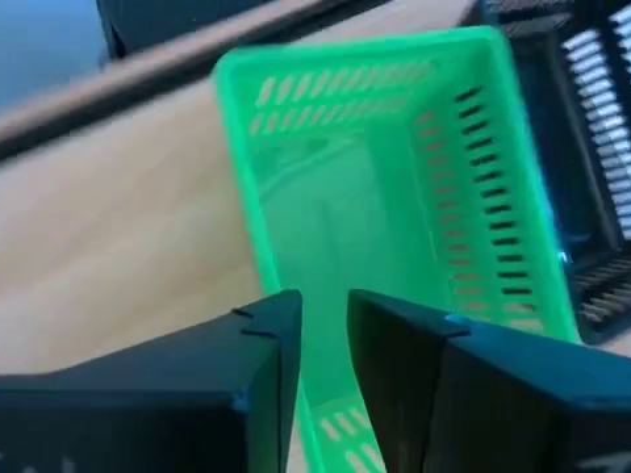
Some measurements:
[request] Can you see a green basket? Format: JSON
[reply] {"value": true}
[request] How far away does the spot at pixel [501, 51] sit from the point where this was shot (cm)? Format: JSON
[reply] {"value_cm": 18.7}
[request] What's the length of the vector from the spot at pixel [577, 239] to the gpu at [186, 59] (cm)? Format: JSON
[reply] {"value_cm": null}
